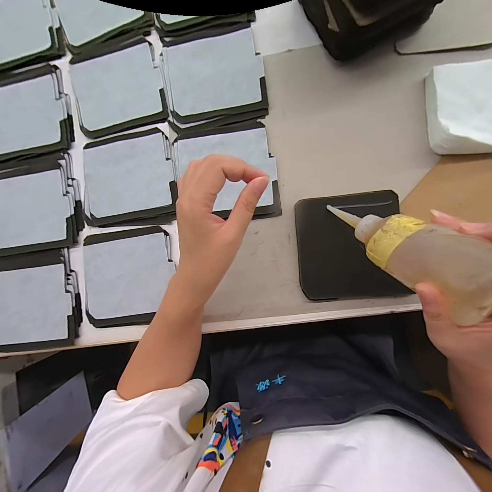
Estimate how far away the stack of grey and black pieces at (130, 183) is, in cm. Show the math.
Endpoints: (130, 133), (130, 221)
Real span: about 12.7 cm
Apparent span = 221 - 133 = 88 px
Focal length: about 230 px
Distance = focal length * real span / apparent span = 230 * 12.7 / 88 = 33.2 cm
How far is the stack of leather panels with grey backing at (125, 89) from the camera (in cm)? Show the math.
Endpoints: (75, 100), (162, 78)
Real span: about 13.6 cm
Apparent span = sqrt((162 - 75)^2 + (100 - 78)^2) = 90 px
Distance = focal length * real span / apparent span = 230 * 13.6 / 90 = 34.8 cm
